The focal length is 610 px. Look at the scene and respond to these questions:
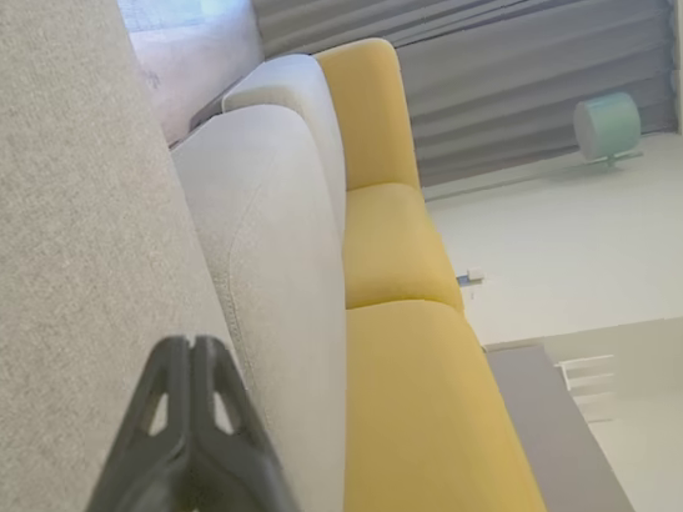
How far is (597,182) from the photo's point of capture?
10.693 feet

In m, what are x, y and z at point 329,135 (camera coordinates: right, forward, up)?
(-0.048, 2.073, 0.390)

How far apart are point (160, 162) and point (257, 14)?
3.38 m

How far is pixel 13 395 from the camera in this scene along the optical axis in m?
0.17

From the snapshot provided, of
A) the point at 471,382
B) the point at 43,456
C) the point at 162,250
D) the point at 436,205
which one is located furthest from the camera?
the point at 436,205

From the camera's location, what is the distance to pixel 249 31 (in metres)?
3.09

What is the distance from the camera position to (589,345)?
80.83 inches

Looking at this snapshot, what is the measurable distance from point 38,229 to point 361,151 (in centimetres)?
266.6

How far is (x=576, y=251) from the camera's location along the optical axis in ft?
8.50

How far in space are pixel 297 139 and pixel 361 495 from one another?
2.369ft

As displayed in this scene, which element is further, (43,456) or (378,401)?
(378,401)

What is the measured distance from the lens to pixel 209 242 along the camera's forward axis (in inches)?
25.26

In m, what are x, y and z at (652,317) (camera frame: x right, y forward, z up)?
(0.896, 2.047, -0.190)

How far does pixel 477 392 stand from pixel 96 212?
1210 mm

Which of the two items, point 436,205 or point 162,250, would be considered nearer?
point 162,250

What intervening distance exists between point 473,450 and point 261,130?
0.72 meters

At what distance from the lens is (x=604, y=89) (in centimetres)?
366.6

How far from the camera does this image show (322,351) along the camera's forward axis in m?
0.95

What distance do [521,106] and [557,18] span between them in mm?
453

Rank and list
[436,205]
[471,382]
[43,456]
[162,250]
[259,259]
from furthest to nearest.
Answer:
[436,205] → [471,382] → [259,259] → [162,250] → [43,456]

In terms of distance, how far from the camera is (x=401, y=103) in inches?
111.96

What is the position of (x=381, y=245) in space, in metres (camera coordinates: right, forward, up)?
(0.124, 2.159, 0.033)
